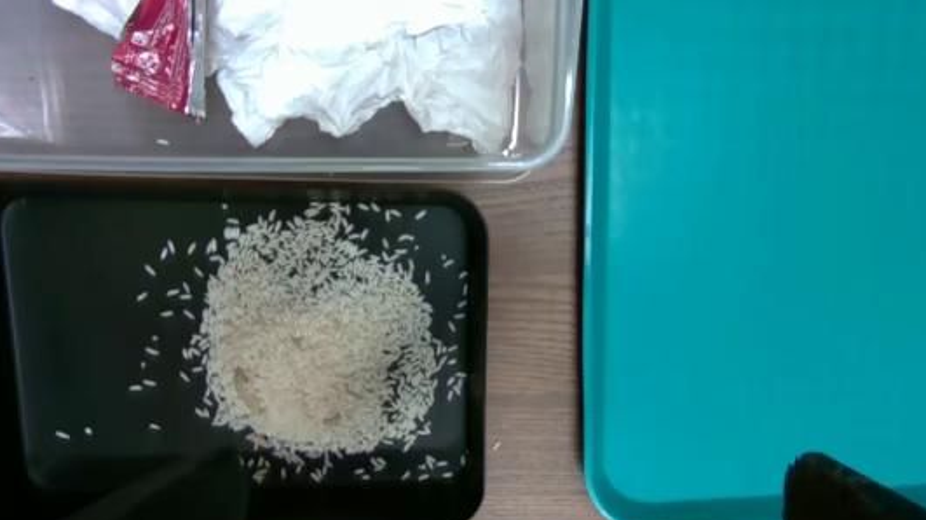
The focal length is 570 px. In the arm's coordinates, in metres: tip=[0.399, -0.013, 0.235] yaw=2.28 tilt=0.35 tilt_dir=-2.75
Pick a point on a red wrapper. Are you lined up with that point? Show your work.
Red wrapper: pixel (157, 54)
Going straight down, the gripper lands at: (470, 281)
Gap right in the picture ≈ -0.140 m
Gap up in the picture ≈ 0.110 m
Picture right, in the arm's axes = (cos(yaw), sin(yaw)) = (cos(2.28), sin(2.28)) = (-0.651, 0.759)
Picture up, in the arm's axes = (-sin(yaw), cos(yaw)) = (-0.759, -0.651)
Move = gap right · picture right + gap up · picture up = -0.140 · (-0.651, 0.759) + 0.110 · (-0.759, -0.651) = (0.008, -0.178) m
New position = tip + move = (0.399, -0.013) + (0.008, -0.178) = (0.407, -0.191) m
Length of the move = √(0.008² + (-0.178)²) = 0.178 m
Lined up (within 0.02 m)? 0.178 ≥ 0.02, so no
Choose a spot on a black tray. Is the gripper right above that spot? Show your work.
Black tray: pixel (88, 225)
Going straight down, the gripper lands at: (470, 281)
Gap right in the picture ≈ -0.206 m
Gap up in the picture ≈ 0.032 m
Picture right, in the arm's axes = (cos(yaw), sin(yaw)) = (cos(2.28), sin(2.28)) = (-0.651, 0.759)
Picture up, in the arm's axes = (-sin(yaw), cos(yaw)) = (-0.759, -0.651)
Move = gap right · picture right + gap up · picture up = -0.206 · (-0.651, 0.759) + 0.032 · (-0.759, -0.651) = (0.110, -0.177) m
New position = tip + move = (0.399, -0.013) + (0.110, -0.177) = (0.509, -0.190) m
Length of the move = √(0.110² + (-0.177)²) = 0.208 m
Lined up (within 0.02 m)? 0.208 ≥ 0.02, so no
